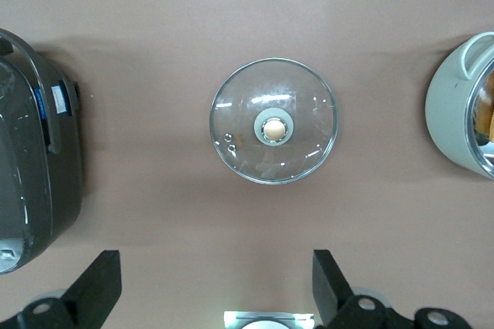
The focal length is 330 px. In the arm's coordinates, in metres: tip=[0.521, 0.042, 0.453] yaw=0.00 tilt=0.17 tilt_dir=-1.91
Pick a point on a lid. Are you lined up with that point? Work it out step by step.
Lid: at (273, 122)
Where the gripper would land: (246, 107)
Gap right in the image ≈ 0.048 m
Gap up in the image ≈ -0.016 m
Image right, in the arm's axes = (cos(yaw), sin(yaw)) = (cos(0.00), sin(0.00)) = (1.000, 0.000)
Image up, in the arm's axes = (-sin(yaw), cos(yaw)) = (0.000, 1.000)
Move = gap right × image right + gap up × image up = 0.048 × (1.000, 0.000) + (-0.016) × (0.000, 1.000) = (0.048, -0.016) m
Target = tip + move = (0.521, 0.042) + (0.048, -0.016) = (0.569, 0.026) m
Length of the move = √(0.048² + (-0.016)²) = 0.051 m
Lined up (within 0.02 m)? 0.051 ≥ 0.02, so no
